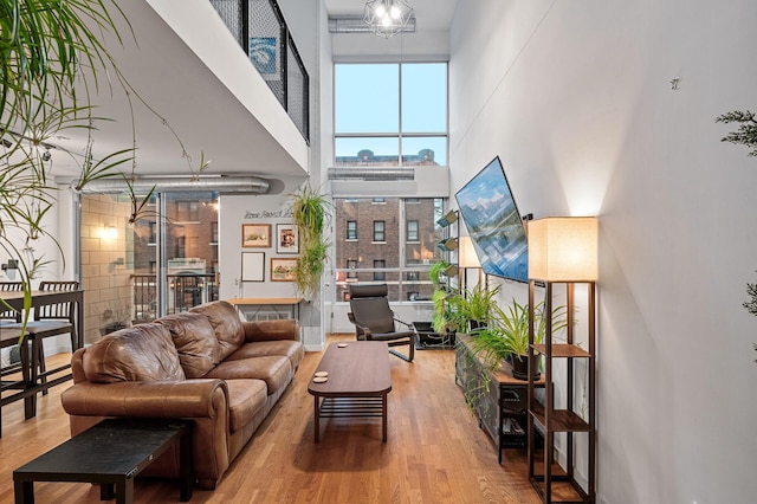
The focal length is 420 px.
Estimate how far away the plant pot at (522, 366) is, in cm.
295.1
